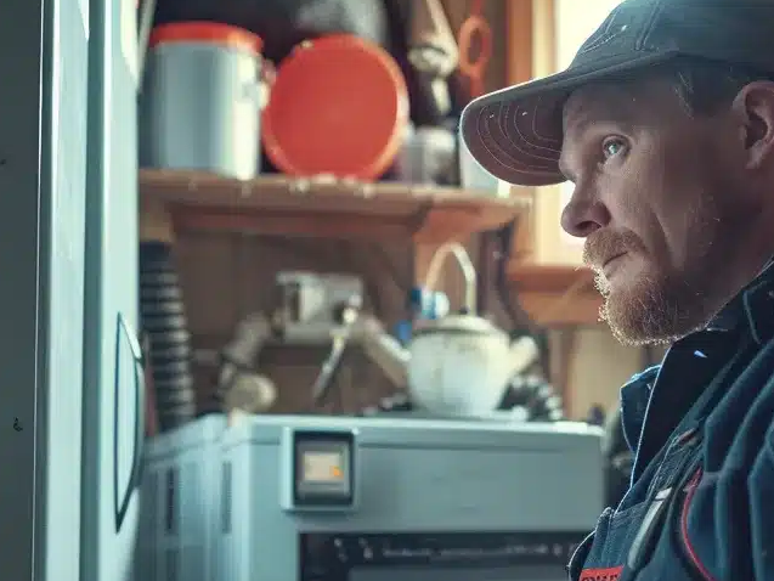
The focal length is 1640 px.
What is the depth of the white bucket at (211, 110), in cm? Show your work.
Opposite edges: (205, 21), (205, 172)
Real size ~ 25.3 cm
Apparent size = 172 - 21 = 151 px
Depth = focal length * real size / apparent size = 1640 * 25.3 / 151 = 274.8 cm
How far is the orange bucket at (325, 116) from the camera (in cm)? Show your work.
Opposite edges: (263, 109), (408, 109)
Real size ~ 25.8 cm
Apparent size = 408 - 263 = 145 px
Depth = focal length * real size / apparent size = 1640 * 25.8 / 145 = 291.8 cm
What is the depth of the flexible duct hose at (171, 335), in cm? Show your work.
Opposite edges: (148, 240), (179, 426)
Real size ~ 32.7 cm
Apparent size = sqrt((179 - 148)**2 + (426 - 240)**2) = 189 px
Depth = focal length * real size / apparent size = 1640 * 32.7 / 189 = 283.7 cm
